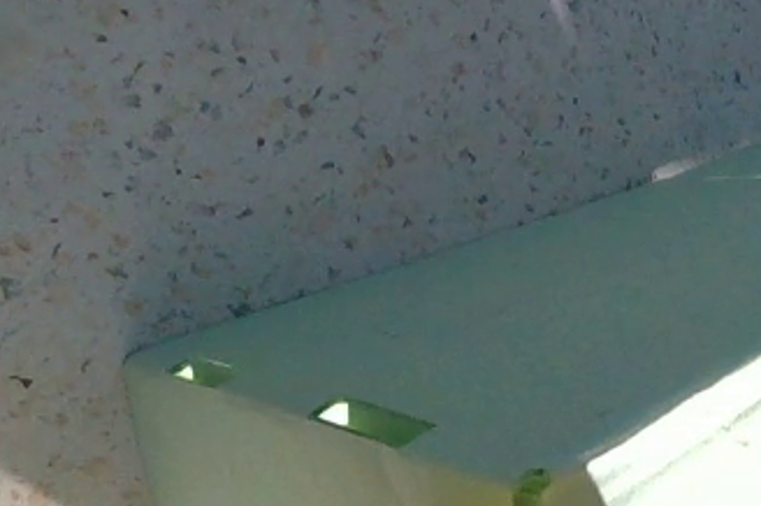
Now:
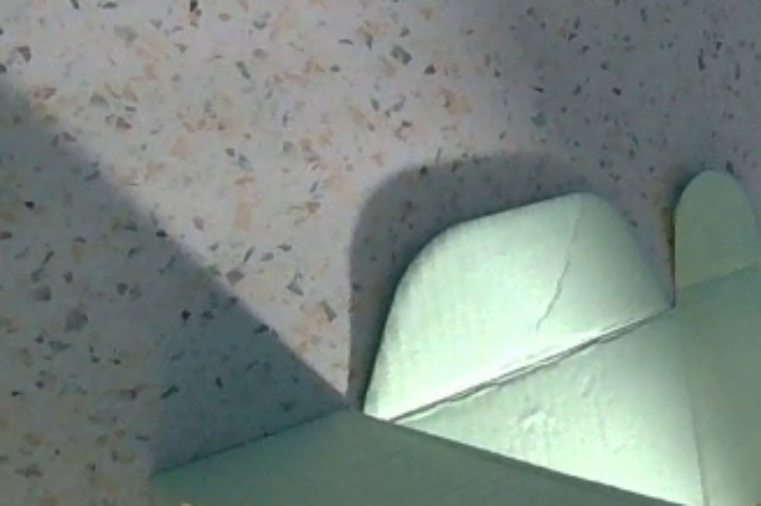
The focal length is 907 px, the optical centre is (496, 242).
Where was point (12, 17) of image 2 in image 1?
out of view
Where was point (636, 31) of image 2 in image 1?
out of view
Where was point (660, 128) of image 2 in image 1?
[678, 31]
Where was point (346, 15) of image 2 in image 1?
out of view
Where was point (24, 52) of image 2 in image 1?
out of view
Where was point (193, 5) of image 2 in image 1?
out of view
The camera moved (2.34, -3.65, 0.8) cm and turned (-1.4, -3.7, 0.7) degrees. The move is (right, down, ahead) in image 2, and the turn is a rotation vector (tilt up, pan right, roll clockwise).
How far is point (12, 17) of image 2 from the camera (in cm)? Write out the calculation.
In image 1: out of view, so can't triangulate
Depth by eye ≈ 14.8 cm
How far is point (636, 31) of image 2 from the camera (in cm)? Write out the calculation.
In image 1: out of view, so can't triangulate
Depth by eye ≈ 23.7 cm
